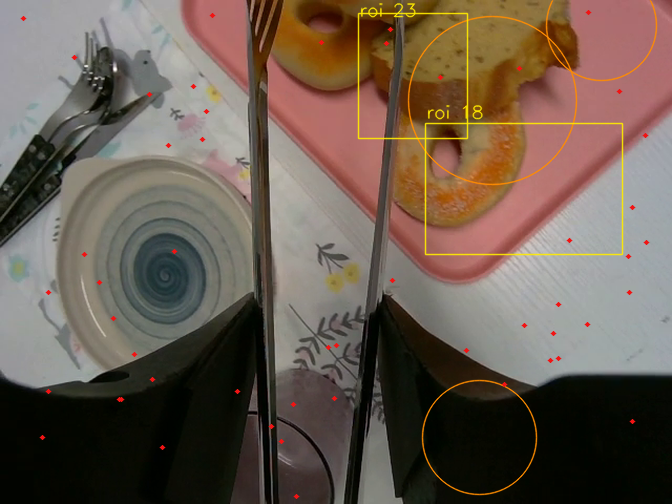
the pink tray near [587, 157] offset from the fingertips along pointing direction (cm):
13.3
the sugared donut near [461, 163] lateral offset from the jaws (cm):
8.1 to the right
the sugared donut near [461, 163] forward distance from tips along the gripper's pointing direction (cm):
12.0
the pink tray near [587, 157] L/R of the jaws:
right
